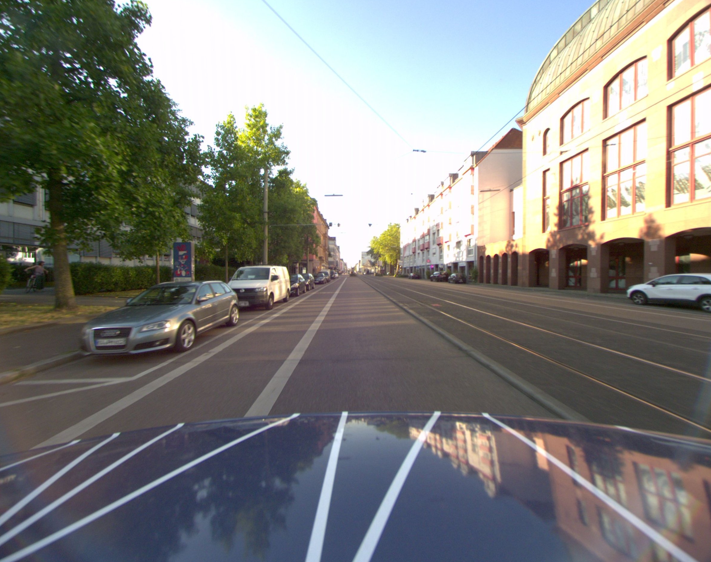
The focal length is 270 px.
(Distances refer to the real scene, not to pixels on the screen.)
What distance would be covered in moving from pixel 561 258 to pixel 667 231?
7.62m

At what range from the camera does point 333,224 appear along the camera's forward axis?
79.1ft

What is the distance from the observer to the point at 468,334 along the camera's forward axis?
8553 millimetres

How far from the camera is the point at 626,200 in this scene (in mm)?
17636

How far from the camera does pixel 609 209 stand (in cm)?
1895

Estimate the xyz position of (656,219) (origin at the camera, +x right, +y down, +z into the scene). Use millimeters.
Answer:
(16461, -3380, 15642)

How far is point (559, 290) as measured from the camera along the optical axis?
22.9 meters

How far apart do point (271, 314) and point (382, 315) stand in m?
4.85

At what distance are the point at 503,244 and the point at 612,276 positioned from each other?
52.3 ft

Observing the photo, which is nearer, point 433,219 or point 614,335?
point 614,335

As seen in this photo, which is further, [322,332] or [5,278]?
[5,278]

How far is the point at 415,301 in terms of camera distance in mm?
17868

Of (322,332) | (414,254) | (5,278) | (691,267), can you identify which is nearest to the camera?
(322,332)

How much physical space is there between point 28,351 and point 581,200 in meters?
29.1

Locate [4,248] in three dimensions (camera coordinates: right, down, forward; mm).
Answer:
(-20358, -1843, 14945)

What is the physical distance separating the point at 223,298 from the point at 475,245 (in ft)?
119

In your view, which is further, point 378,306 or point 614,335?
point 378,306

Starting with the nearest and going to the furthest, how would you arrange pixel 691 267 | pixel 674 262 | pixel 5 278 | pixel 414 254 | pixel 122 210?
pixel 122 210 → pixel 5 278 → pixel 691 267 → pixel 674 262 → pixel 414 254

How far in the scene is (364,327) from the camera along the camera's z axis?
9767 millimetres

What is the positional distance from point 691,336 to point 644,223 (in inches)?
403

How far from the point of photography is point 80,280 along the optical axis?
1315 cm

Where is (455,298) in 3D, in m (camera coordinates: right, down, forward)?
(7.08, 1.24, 19.97)

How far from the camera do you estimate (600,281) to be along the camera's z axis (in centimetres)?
1913
